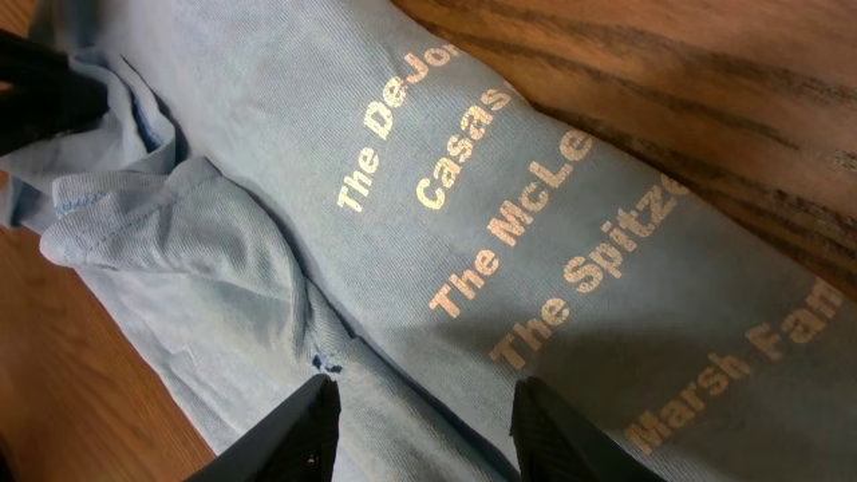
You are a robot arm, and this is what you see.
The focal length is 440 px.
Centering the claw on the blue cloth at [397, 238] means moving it 7mm left and 23mm up.
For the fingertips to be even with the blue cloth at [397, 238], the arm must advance 34mm.
